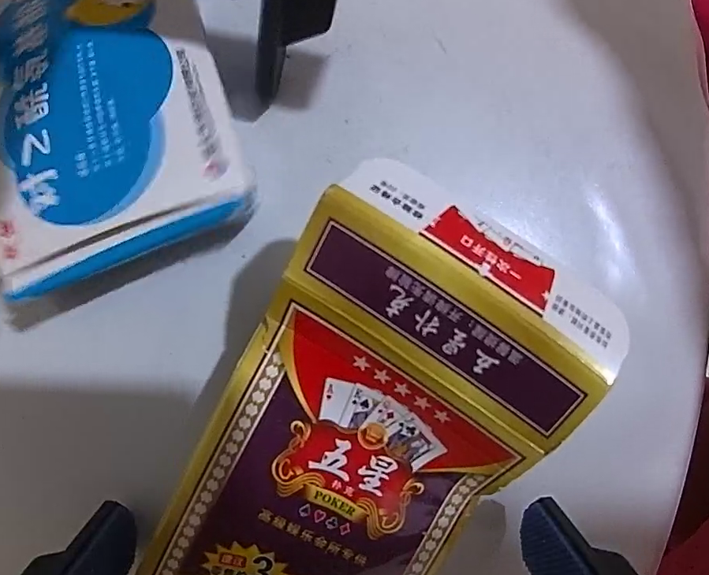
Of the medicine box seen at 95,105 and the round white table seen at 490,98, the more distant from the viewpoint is the round white table.
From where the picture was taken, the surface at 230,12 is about 126 mm away.
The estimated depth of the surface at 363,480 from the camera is 90 mm.
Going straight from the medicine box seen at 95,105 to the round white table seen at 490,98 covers 107 mm.
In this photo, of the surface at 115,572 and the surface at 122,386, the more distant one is the surface at 122,386.
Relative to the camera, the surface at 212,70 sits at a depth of 101 mm.
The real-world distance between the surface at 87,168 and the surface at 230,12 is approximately 70 mm.
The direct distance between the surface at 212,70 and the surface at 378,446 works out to 91 mm.
